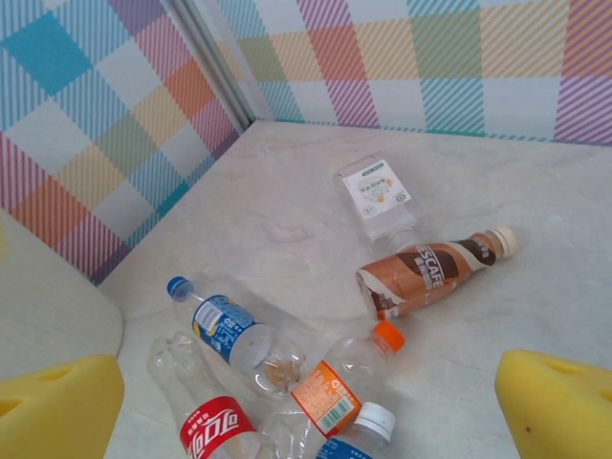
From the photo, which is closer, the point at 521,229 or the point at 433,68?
the point at 521,229

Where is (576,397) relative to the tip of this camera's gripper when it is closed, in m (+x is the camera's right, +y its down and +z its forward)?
(0.048, -0.005, -0.026)

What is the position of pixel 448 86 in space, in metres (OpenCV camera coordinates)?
(0.207, -0.202, 0.523)

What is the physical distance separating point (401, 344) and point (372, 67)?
421 mm

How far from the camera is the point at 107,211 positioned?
0.69 meters

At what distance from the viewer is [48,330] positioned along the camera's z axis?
0.43 meters

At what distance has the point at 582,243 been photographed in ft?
1.24

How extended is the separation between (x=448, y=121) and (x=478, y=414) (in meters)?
0.41

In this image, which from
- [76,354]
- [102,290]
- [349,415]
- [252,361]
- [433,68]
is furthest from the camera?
[102,290]

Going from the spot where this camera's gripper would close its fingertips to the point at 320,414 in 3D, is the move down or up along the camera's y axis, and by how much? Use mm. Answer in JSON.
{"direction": "down", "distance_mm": 117}

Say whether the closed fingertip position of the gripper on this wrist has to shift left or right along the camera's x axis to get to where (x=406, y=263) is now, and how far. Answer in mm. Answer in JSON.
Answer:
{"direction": "right", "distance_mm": 101}

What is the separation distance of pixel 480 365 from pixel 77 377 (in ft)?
1.14

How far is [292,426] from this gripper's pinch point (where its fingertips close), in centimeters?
25.4

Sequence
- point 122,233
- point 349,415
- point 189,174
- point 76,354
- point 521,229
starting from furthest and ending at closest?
1. point 189,174
2. point 122,233
3. point 76,354
4. point 521,229
5. point 349,415

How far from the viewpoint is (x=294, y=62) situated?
657mm

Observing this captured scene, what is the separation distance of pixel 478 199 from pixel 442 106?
172mm

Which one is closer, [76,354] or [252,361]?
[252,361]

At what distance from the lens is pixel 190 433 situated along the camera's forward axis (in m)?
0.34

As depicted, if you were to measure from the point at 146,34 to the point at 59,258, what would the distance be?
430mm

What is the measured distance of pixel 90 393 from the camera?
8.2 cm

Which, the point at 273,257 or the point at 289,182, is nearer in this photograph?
the point at 273,257

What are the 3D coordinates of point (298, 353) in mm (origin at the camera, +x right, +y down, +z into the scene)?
(-3, 124, 380)

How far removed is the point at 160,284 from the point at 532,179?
1.752 ft

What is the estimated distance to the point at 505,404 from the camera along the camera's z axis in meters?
0.09

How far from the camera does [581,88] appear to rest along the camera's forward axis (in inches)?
16.86

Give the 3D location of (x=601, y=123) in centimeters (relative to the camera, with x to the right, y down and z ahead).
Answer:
(35.7, -12.8, 44.4)

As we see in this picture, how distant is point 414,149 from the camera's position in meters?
0.56
